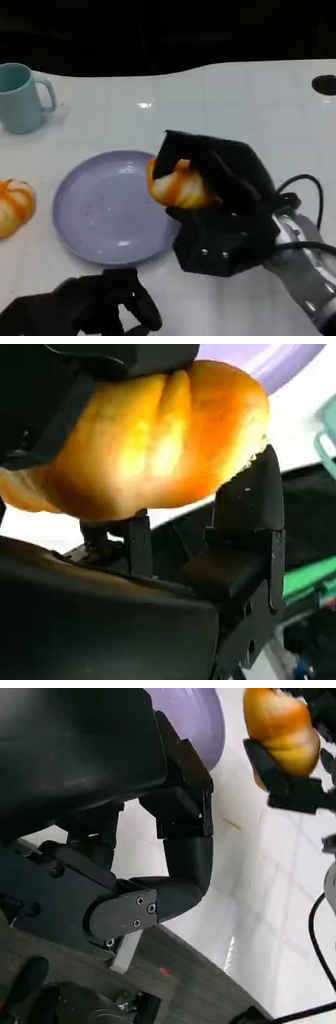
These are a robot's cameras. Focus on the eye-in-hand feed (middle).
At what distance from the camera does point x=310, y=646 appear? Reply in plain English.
I'd say 2.812 m.
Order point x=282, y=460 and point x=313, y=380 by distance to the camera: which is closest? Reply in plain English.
Should be point x=313, y=380.
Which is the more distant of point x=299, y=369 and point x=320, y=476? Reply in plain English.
It would be point x=320, y=476.
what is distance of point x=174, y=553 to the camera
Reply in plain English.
I'd estimate 0.775 m.
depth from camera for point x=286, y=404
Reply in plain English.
Around 0.380 m.
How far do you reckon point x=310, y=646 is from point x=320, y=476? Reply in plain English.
About 2.363 m apart.
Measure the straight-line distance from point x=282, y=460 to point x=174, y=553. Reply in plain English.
That's roughly 0.343 m.
